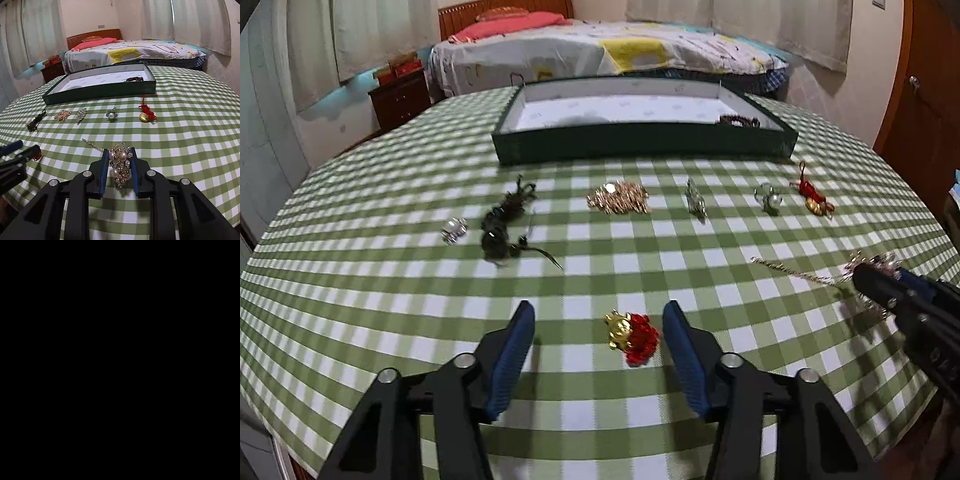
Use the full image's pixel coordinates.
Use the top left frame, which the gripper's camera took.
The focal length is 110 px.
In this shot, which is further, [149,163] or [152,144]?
[152,144]

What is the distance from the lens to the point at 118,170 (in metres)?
0.103

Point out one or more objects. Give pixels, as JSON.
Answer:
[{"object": "thin chain", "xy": [92, 144]}]

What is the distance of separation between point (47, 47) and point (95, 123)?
2562 mm

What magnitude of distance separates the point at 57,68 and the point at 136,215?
2.404 meters

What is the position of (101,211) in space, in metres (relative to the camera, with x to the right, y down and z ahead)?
(-0.021, 0.102, 0.094)

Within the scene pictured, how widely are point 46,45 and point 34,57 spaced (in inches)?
13.35

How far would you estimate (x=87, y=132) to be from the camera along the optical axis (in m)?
0.194

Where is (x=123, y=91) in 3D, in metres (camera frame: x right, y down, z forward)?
(0.008, -0.070, 0.270)

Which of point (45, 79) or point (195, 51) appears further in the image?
point (45, 79)

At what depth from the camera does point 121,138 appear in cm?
17.7

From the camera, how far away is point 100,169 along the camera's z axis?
81mm

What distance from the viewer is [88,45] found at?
1.752m

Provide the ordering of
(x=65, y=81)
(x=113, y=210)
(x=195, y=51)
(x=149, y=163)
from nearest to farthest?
(x=113, y=210), (x=149, y=163), (x=65, y=81), (x=195, y=51)

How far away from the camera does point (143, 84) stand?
0.832ft

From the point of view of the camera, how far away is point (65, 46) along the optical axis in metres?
1.839

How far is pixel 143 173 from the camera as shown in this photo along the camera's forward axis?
0.248 feet

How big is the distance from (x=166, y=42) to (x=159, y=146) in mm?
1806
